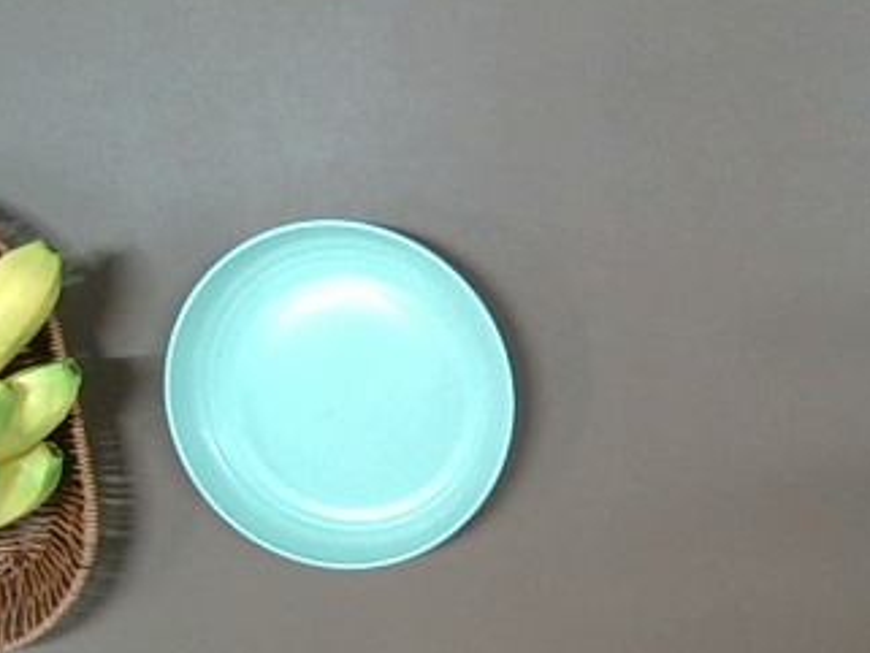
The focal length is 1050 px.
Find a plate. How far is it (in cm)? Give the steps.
Pixel: (340, 388)
Edge pixels: (166, 394), (513, 394)
Span in pixels = 513 - 166 = 347 px
Real span ≈ 19.8 cm
Depth = focal length * real span / span in pixels = 1050 * 19.8 / 347 = 59.9 cm
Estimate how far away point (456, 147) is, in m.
0.579
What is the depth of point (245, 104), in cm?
57.8
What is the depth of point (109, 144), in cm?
58.6
